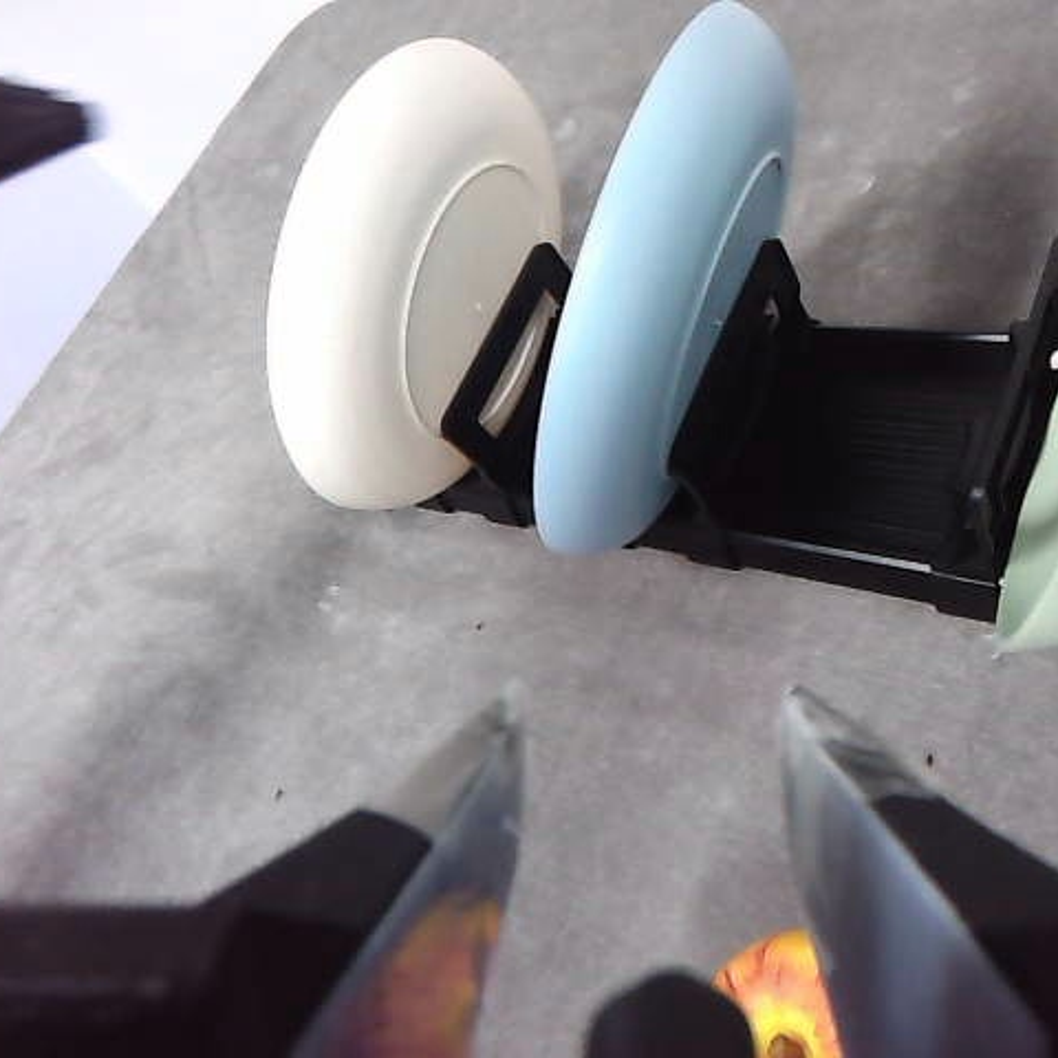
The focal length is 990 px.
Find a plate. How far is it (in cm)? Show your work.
Position in the image: (426, 197)
Edges: (317, 491), (487, 56)
Size in the image = sqrt((487 - 317)^2 + (491 - 56)^2) = 467 px
True size ≈ 18.5 cm
Distance = focal length * true size / size in the image = 990 * 18.5 / 467 = 39.2 cm
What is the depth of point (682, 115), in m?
0.27
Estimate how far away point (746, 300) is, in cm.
38.4
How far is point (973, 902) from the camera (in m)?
0.08
